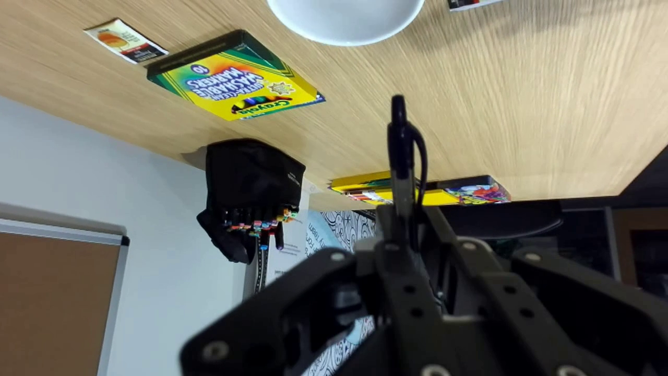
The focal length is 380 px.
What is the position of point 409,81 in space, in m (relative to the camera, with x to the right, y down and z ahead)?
(0.092, -0.136, 0.487)

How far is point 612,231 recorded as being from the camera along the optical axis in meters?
4.415

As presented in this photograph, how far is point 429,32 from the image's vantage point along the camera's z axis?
39.0 cm

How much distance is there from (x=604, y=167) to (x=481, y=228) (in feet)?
1.930

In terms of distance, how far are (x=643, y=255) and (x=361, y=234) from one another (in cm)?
405.5

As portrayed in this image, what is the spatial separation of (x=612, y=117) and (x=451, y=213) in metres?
0.850

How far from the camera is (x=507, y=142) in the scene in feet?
2.205

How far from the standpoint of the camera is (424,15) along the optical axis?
36.8 cm

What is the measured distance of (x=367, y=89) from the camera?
0.508 m

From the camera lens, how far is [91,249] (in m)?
0.689

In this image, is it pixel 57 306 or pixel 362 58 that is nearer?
pixel 362 58

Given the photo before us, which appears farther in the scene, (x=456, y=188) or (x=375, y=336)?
(x=456, y=188)

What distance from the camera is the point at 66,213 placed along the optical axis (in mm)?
656

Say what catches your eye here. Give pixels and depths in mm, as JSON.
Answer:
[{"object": "pen", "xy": [401, 153], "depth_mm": 144}]

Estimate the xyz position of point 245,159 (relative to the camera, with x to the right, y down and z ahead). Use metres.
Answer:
(-0.166, -0.055, 0.695)

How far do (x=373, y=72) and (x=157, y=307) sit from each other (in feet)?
2.187

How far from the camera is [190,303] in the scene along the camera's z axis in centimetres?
88.4
